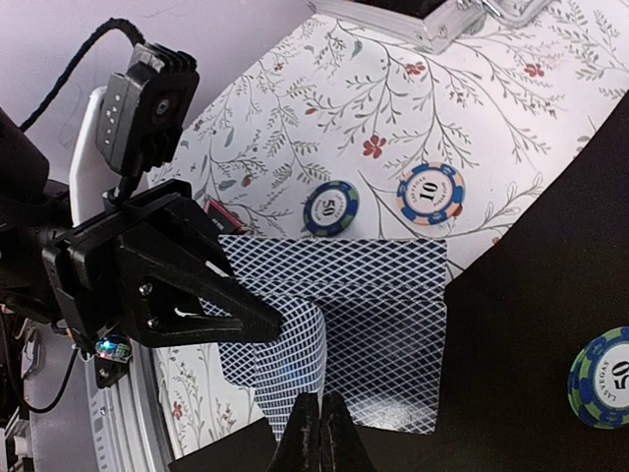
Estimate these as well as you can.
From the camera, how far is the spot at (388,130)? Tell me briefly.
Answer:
That's 218 millimetres.
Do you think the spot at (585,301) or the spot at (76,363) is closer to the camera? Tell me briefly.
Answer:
I'd say the spot at (585,301).
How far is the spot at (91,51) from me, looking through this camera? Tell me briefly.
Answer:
Close to 316 millimetres.
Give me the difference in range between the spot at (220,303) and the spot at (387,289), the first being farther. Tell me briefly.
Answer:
My estimate is 27 millimetres.
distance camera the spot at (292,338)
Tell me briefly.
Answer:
It's 131 millimetres away.
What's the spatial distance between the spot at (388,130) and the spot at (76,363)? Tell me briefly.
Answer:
I get 472 millimetres.
